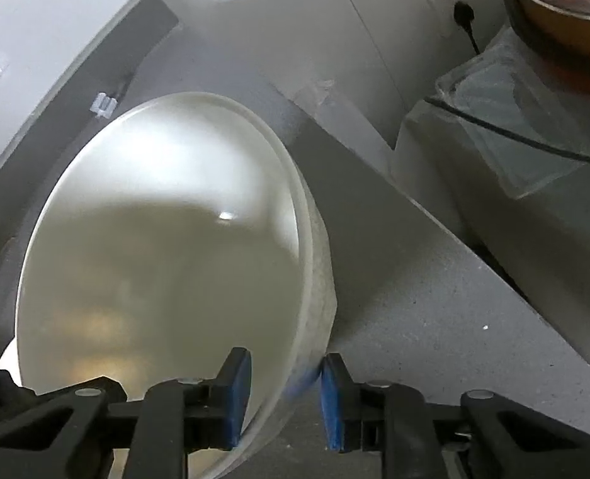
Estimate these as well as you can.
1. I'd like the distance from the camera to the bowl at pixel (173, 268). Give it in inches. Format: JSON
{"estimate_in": 7.9}
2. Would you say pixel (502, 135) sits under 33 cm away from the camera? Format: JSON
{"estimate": false}
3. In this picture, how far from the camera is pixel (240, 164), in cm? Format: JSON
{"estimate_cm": 17.4}
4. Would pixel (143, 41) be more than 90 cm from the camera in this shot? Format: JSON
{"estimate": false}
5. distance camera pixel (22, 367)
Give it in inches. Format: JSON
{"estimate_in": 6.2}
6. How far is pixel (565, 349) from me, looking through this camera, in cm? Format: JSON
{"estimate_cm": 16.0}
